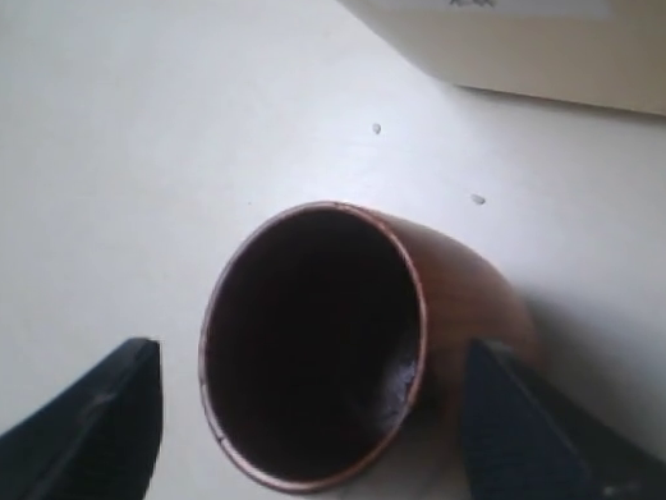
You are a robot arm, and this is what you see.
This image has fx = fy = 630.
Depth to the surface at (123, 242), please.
33.6cm

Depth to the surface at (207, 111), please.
32.2cm

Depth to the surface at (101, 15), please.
42.3cm

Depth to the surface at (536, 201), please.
20.5cm

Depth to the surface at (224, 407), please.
16.0cm

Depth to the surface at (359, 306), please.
20.2cm

